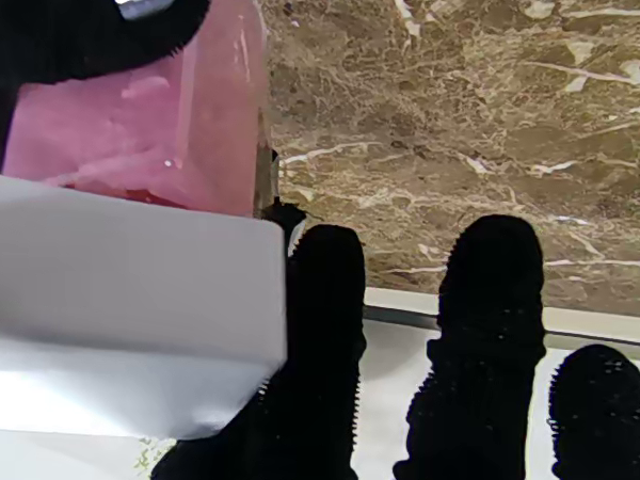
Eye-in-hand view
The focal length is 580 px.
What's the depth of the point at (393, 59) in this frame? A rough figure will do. roughly 39 cm
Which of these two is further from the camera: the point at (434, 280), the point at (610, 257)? the point at (434, 280)
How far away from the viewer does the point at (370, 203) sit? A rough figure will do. roughly 52 cm
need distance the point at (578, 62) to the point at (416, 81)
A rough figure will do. roughly 9 cm
